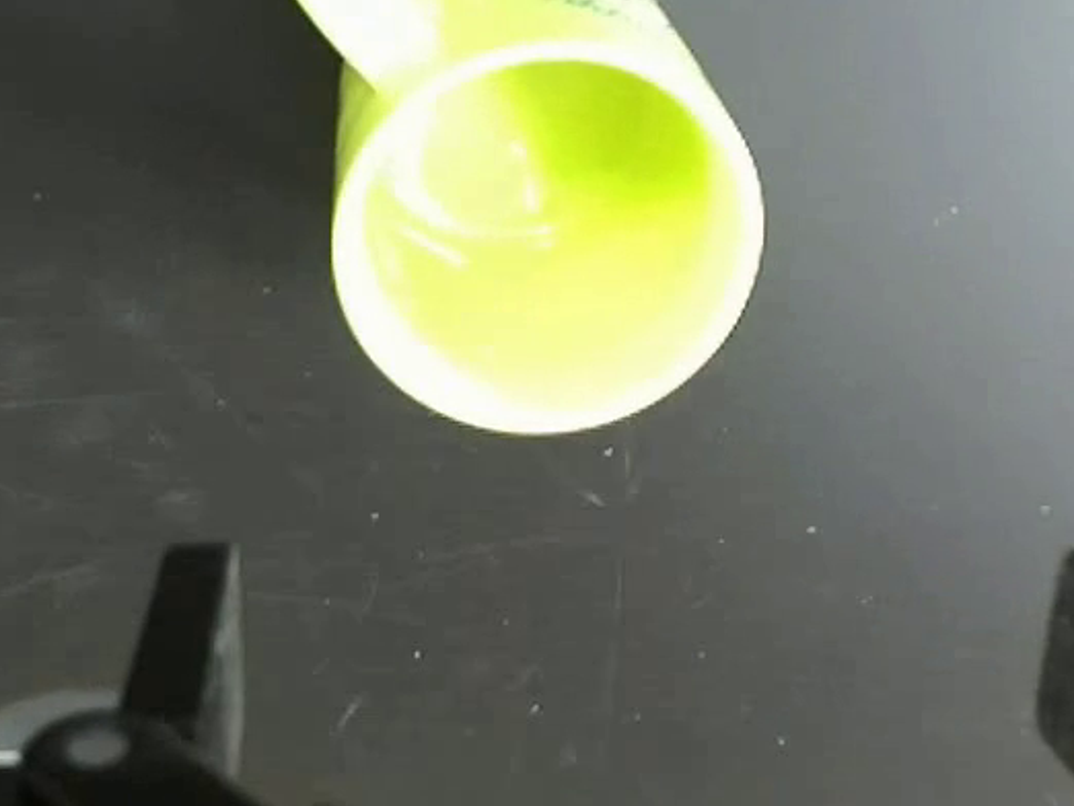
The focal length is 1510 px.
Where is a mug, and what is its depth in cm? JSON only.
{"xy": [550, 198], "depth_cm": 38.4}
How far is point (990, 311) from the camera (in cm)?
41.6
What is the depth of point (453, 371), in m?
0.318
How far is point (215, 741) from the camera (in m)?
0.134
